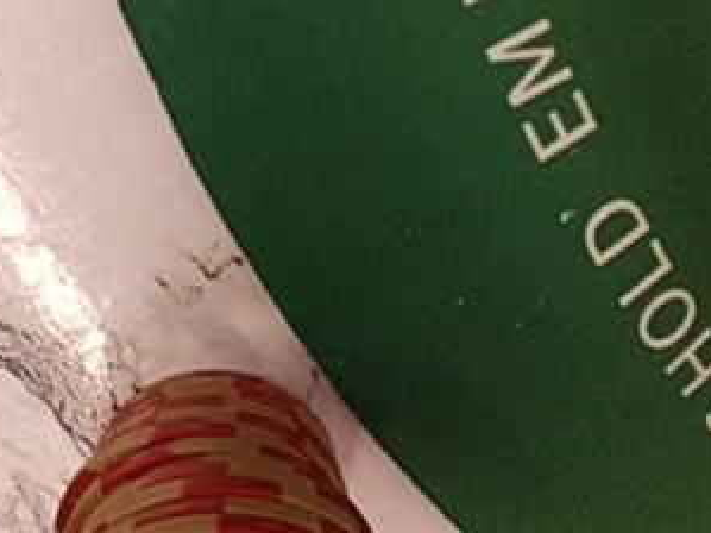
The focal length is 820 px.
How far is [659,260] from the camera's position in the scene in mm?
123

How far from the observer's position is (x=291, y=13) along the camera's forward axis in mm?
106

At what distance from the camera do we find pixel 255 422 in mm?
105

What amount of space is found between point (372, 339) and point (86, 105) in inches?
2.10

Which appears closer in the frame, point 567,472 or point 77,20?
point 77,20

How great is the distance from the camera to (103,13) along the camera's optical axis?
4.12 inches

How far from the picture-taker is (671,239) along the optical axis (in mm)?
122

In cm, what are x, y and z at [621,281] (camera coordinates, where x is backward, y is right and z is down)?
(-12.3, 4.1, 0.3)

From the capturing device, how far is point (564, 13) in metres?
0.11

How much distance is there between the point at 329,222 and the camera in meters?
0.12

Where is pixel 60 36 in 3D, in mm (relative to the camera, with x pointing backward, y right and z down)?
(-105, -40, -32)

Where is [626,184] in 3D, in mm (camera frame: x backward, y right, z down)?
(-119, 41, -12)

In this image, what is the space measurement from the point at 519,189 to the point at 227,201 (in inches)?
1.65

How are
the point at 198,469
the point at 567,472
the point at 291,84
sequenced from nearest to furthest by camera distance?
the point at 198,469 < the point at 291,84 < the point at 567,472

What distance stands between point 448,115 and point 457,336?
3.3 cm

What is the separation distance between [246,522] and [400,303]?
49 mm

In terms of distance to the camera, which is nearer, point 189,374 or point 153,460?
point 153,460

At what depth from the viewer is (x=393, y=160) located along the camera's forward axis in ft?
0.37

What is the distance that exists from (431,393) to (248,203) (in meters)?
0.04

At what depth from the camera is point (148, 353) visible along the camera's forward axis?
0.12 meters

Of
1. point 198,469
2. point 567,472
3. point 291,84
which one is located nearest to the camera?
point 198,469

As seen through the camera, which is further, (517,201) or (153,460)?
(517,201)
